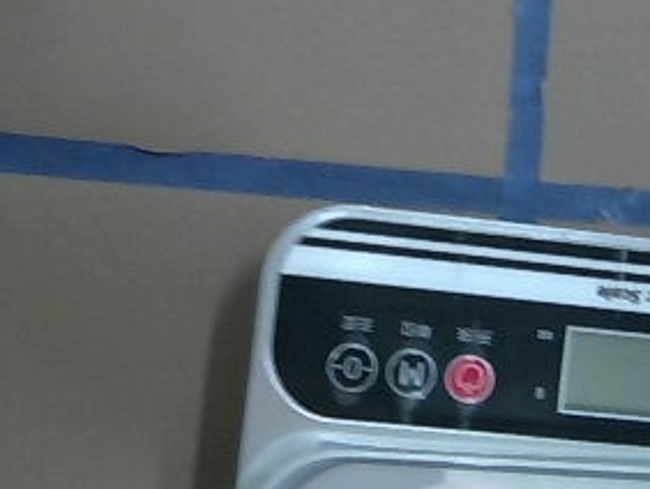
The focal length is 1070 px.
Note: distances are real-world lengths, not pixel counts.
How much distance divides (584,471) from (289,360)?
0.072 meters

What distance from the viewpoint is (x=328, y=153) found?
0.277 m

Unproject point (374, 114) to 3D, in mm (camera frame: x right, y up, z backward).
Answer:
(13, 34, -279)

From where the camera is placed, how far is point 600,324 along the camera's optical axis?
0.269 meters

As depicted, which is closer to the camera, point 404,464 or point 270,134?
point 404,464

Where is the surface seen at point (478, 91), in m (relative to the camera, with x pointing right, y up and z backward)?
(0.040, 0.040, -0.284)

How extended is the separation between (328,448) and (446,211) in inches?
2.95

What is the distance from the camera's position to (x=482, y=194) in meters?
0.285

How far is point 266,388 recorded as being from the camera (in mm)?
254

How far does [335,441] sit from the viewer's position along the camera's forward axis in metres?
0.255

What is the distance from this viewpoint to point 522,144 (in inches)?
11.29

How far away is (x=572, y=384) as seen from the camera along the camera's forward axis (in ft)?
0.878

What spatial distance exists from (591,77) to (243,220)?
0.101 meters

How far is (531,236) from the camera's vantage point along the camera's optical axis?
10.47 inches

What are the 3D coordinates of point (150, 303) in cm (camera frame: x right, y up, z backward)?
(-4.4, -1.5, -26.8)

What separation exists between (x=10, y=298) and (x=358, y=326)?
86mm

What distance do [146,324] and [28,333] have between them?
1.14 inches

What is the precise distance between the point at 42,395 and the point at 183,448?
3.8cm

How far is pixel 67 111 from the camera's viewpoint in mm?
263

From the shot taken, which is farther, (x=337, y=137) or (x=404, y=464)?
(x=337, y=137)

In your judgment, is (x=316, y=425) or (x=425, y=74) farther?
(x=425, y=74)
